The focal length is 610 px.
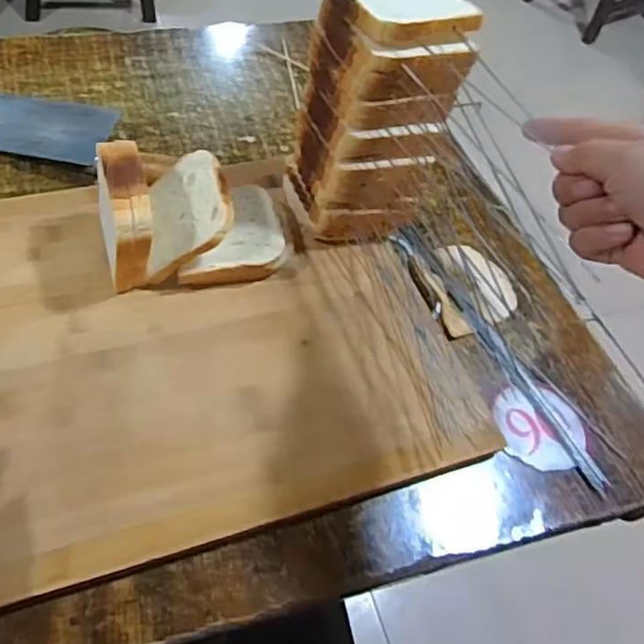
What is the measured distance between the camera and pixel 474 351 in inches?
23.01

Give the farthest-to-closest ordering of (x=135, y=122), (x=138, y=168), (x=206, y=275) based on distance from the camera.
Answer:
(x=135, y=122) > (x=206, y=275) > (x=138, y=168)

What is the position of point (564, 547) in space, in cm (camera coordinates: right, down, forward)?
(37.1, 34.7, 112.5)

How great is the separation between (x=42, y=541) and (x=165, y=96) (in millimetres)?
498

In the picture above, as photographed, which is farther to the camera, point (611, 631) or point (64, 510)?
point (611, 631)

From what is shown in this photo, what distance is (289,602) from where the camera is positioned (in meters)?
0.458

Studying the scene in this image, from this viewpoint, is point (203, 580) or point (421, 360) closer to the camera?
point (203, 580)

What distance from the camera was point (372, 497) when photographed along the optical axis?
48.8 cm

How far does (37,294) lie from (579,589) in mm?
966

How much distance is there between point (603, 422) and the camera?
58.2 centimetres

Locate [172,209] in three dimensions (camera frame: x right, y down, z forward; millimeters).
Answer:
(-135, -101, 522)

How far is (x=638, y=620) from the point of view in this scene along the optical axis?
3.437 feet

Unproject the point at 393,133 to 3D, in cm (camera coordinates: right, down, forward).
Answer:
(5.5, -15.8, 50.5)

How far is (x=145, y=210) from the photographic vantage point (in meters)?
0.456

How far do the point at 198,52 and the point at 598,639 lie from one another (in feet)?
3.381

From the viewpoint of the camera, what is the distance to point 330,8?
0.463m

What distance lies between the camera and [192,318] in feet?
1.723

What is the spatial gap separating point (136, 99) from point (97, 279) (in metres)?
0.270

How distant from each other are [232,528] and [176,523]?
40 mm

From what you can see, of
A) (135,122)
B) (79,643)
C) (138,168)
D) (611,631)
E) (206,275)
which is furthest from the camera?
(611,631)

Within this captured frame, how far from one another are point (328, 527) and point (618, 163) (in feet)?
1.033

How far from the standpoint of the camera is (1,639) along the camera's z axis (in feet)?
1.320

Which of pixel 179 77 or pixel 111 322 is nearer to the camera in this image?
pixel 111 322
